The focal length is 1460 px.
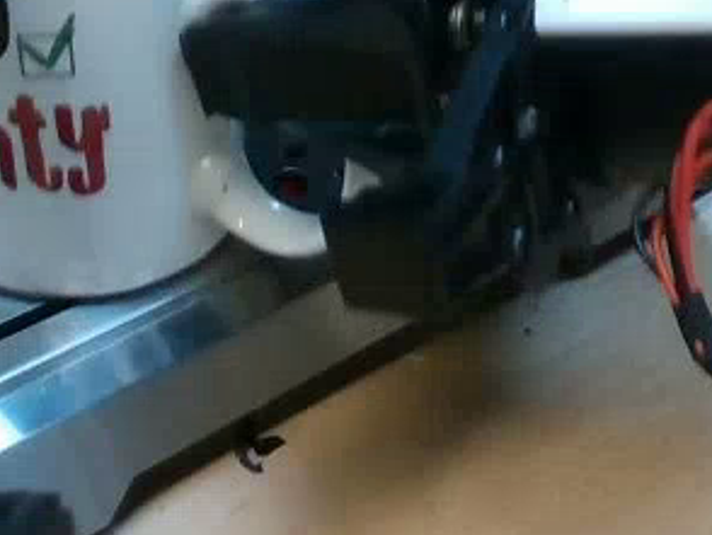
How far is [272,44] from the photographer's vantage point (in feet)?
0.95

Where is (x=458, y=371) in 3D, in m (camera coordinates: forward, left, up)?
(0.424, -0.030, -0.030)

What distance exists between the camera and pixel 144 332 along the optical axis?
1.164ft

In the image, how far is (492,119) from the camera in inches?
9.64

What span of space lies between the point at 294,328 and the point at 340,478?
0.05m

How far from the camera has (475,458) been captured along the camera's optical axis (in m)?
0.40

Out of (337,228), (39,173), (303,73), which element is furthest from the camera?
(39,173)

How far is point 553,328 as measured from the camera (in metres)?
0.44

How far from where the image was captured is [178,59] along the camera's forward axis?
0.32 metres

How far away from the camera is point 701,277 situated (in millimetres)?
458

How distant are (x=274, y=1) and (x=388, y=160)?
0.137 ft

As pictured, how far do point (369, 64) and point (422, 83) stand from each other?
0.01 m

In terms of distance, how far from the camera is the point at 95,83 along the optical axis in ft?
1.03

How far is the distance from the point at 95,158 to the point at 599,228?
173mm

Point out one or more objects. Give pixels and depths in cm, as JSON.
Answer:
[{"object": "mug", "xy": [88, 98], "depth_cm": 31.6}, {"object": "tray", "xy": [6, 361], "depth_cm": 34.4}]

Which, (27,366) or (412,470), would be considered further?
(412,470)

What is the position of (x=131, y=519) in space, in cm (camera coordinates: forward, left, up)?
(38.3, 5.7, -6.4)
